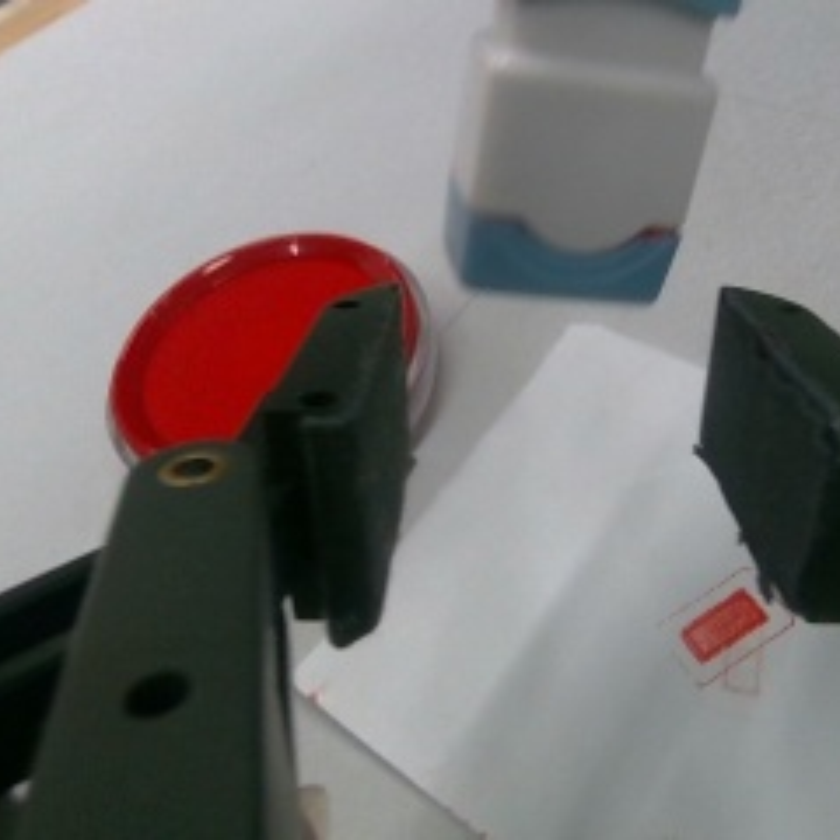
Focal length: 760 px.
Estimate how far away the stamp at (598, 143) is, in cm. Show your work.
Actual size ≈ 2.6 cm
Opposite edges: (460, 119), (697, 161)
Size in pixels = √((697 - 460)² + (161 - 119)²) = 241 px
Distance from the camera = focal length × actual size / size in pixels = 760 × 2.6 / 241 = 8.2 cm
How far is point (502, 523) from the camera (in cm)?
15.9
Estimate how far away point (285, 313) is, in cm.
19.0
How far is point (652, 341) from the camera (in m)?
0.181
